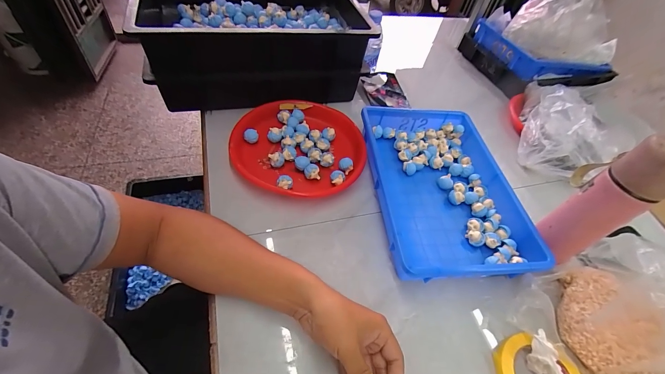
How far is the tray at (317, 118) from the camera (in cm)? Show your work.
Edges: (227, 148), (366, 149)
Physical size ≈ 27.4 cm
Apparent size = √((366 - 227)² + (149 - 148)²) = 139 px
Focal length ≈ 300 px
Distance = focal length × physical size / apparent size = 300 × 27.4 / 139 = 59.1 cm
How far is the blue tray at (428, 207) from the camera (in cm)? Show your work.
Edges: (362, 108), (553, 266)
Physical size ≈ 46.9 cm
Apparent size = √((553 - 362)² + (266 - 108)²) = 248 px
Distance = focal length × physical size / apparent size = 300 × 46.9 / 248 = 56.7 cm
